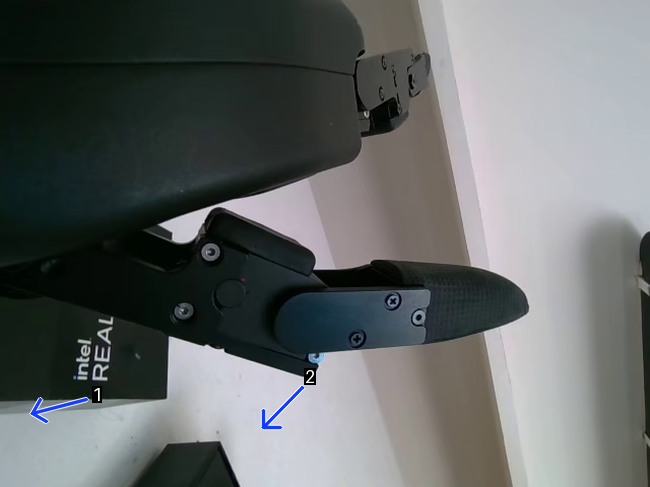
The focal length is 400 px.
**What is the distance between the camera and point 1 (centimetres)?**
15.7 cm

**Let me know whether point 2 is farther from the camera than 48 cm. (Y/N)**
N

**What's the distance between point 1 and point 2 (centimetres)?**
17.1 cm

